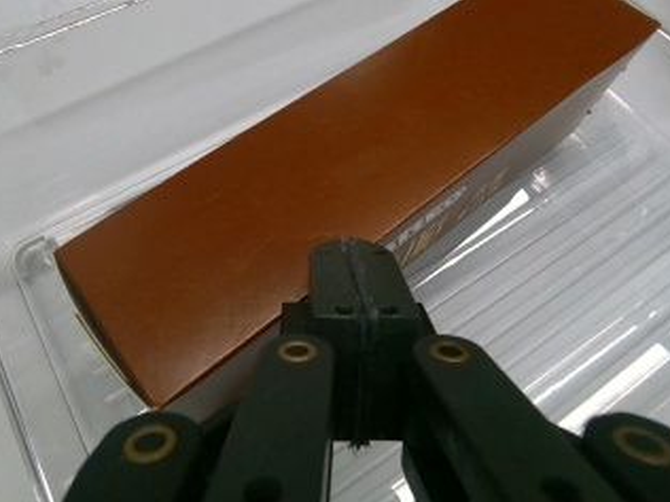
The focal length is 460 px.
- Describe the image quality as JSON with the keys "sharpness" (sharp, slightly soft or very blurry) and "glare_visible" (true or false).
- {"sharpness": "slightly soft", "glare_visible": true}
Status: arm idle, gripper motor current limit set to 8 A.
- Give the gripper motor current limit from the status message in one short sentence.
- The gripper motor current limit is 8 A.
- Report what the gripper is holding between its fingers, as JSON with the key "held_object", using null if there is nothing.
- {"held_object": null}
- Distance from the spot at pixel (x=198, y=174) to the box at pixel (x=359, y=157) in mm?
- 43 millimetres.
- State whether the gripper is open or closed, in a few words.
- The gripper is closed.
